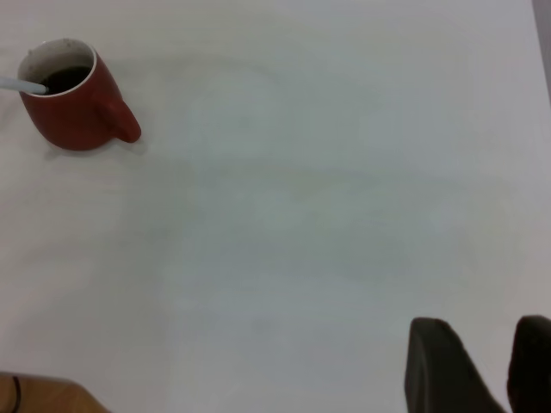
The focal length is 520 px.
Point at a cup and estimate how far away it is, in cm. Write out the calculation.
Pixel: (73, 115)
Endpoints: (40, 133), (109, 72)
Apparent size = sqrt((109 - 40)^2 + (133 - 72)^2) = 92 px
Actual size ≈ 10.0 cm
Depth = focal length * actual size / apparent size = 520 * 10.0 / 92 = 56.5 cm
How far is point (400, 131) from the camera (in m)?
0.586
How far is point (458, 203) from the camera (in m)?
0.541
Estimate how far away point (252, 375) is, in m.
0.460
